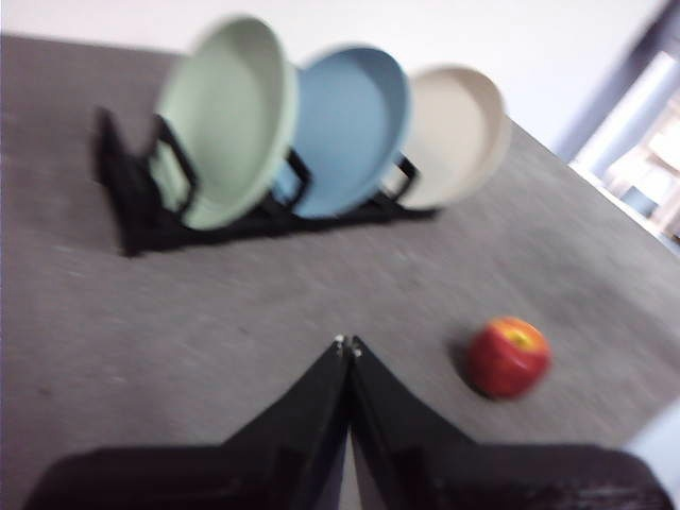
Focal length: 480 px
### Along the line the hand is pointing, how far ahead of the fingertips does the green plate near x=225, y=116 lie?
376mm

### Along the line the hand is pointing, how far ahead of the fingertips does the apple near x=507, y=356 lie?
246mm

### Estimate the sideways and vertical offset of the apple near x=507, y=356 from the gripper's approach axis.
right: 138mm, down: 156mm

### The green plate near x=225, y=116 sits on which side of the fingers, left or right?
left

